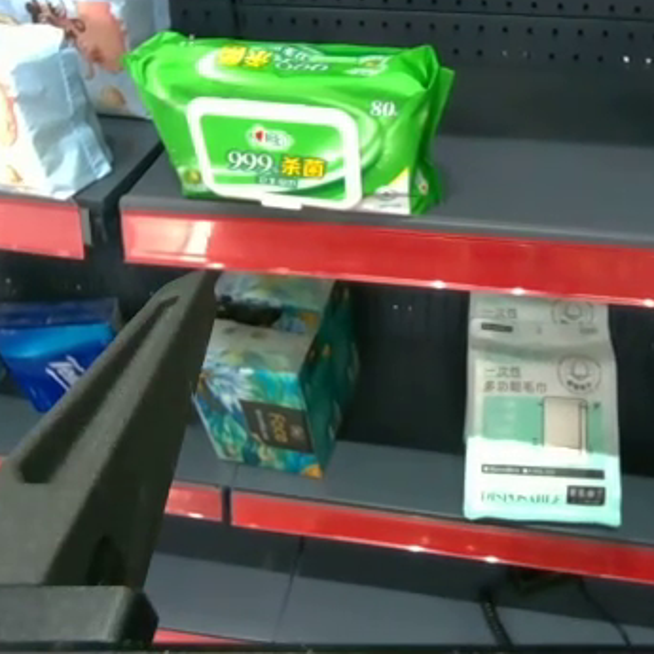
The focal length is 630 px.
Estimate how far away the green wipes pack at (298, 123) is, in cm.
41.0
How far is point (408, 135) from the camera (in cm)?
39.2
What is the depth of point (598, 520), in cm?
67.0
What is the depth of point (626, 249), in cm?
42.0
